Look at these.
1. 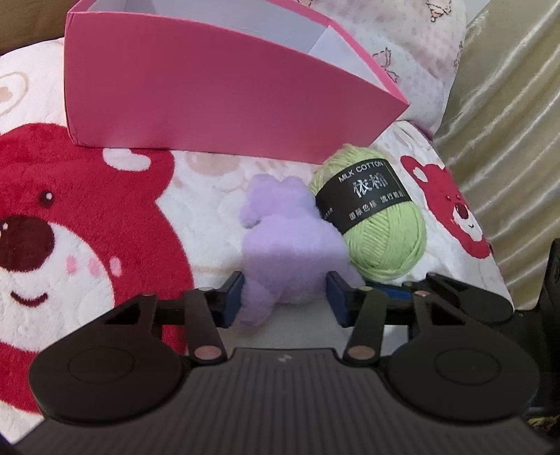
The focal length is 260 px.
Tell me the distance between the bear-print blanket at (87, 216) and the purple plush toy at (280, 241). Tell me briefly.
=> Best guess: 12.3 cm.
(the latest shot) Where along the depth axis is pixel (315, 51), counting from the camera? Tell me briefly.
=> Estimated at 32.5 cm.
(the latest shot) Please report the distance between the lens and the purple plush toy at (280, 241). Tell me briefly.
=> Roughly 15.6 cm.
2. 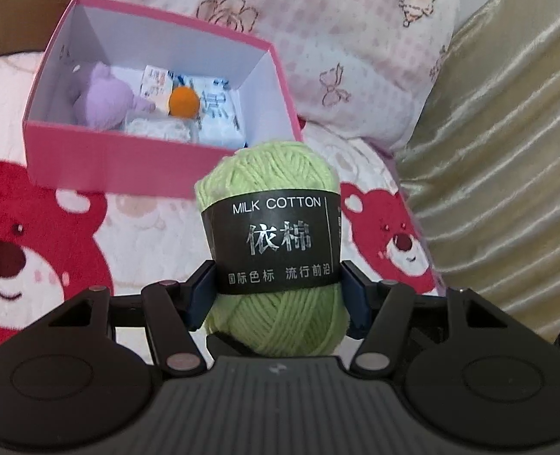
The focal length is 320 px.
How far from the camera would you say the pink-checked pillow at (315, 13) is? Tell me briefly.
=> Looks like 40.2 cm.
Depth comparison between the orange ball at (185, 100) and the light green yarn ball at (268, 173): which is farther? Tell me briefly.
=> My answer is the orange ball.
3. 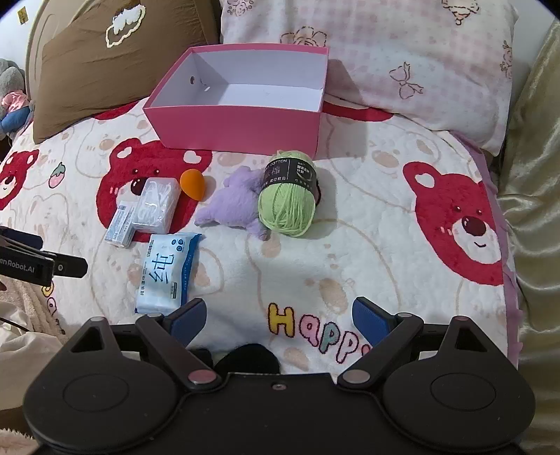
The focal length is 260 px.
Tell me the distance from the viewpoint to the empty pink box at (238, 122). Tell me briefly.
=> 34.6 cm from the camera.
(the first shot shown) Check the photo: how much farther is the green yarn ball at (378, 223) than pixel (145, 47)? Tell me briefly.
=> The green yarn ball at (378, 223) sits 6.3 cm further back.
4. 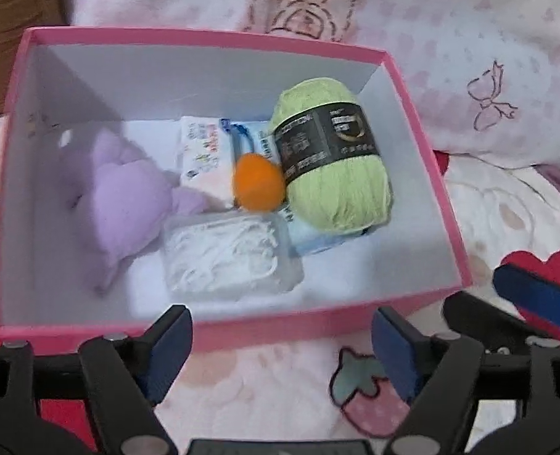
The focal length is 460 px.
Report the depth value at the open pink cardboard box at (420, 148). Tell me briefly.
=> The open pink cardboard box at (420, 148) sits about 32.5 cm away.
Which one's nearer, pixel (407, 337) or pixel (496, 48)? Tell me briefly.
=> Pixel (407, 337) is in front.
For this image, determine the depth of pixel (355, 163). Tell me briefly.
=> About 31.3 cm from the camera.
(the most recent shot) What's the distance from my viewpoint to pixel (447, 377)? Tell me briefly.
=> Around 8.3 cm.
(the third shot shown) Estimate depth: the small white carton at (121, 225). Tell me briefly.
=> Somewhere near 35.4 cm.
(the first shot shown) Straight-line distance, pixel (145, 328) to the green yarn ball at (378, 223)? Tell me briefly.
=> About 15.2 cm.
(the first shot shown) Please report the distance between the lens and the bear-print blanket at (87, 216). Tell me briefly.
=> About 12.9 cm from the camera.
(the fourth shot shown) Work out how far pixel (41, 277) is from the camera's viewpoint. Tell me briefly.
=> It's about 29.6 cm away.
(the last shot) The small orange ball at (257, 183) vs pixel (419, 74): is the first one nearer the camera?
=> Yes.
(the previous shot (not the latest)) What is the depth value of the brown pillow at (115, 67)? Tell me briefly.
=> It's about 42.1 cm away.
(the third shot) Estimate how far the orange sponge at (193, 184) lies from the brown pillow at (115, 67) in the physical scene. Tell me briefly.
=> Approximately 41.3 cm.
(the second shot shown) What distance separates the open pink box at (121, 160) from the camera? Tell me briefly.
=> 25.6 cm.
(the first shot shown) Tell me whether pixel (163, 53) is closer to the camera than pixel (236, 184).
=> Yes.
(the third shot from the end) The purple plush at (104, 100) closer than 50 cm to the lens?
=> Yes.
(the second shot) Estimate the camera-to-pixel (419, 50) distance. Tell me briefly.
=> About 48.1 cm from the camera.
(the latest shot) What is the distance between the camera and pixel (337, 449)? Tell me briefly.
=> Roughly 6.2 cm from the viewpoint.
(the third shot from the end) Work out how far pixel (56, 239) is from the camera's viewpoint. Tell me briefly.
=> It's roughly 25.6 cm from the lens.
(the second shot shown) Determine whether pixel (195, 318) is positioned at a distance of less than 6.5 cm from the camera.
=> No.
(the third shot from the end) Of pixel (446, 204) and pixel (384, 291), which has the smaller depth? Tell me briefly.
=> Pixel (384, 291) is nearer.
